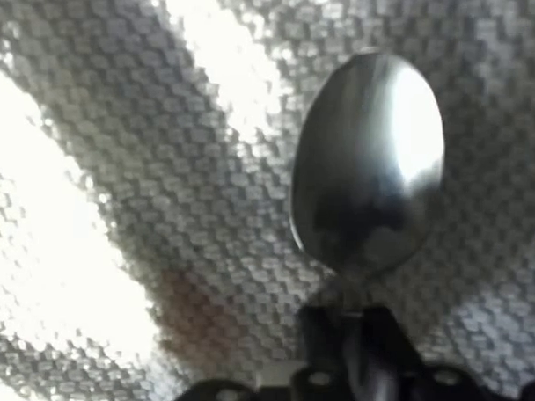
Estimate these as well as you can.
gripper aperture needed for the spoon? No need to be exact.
Around 3 centimeters.
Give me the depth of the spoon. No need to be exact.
Around 15 centimeters.
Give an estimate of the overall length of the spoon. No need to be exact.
Around 6 centimeters.
